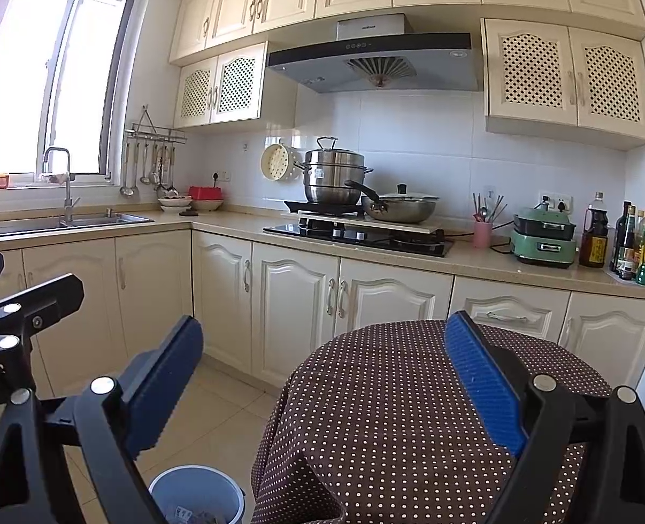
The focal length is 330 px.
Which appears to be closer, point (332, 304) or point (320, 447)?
point (320, 447)

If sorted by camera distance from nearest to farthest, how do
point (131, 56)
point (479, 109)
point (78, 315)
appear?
point (78, 315) < point (479, 109) < point (131, 56)

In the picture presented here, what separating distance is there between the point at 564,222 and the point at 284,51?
4.198 feet

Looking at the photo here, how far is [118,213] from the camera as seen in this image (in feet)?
5.25

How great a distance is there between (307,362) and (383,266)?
0.61 m

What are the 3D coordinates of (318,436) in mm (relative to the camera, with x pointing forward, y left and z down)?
(358, 5, 211)

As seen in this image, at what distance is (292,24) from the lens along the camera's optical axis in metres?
1.22

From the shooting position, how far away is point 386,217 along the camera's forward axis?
3.967 feet

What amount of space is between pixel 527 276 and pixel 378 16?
1145mm

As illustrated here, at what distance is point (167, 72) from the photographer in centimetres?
168.2

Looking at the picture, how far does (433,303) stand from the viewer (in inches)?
40.23

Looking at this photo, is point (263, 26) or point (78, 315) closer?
point (78, 315)

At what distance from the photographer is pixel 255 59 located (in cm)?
147.2

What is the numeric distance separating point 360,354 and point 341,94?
1479mm

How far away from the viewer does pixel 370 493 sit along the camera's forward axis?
0.27 meters

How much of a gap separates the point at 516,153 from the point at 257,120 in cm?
129.1

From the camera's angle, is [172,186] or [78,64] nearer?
[78,64]

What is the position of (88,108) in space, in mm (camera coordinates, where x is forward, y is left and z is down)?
(1397, 1365, -842)

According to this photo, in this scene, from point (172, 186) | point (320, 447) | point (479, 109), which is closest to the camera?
point (320, 447)

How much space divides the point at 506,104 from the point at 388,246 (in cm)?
71.0

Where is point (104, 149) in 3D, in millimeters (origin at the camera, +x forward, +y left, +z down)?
(1546, 1290, -620)

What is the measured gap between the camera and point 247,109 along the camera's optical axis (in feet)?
5.09

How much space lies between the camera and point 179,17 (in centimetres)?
156.7
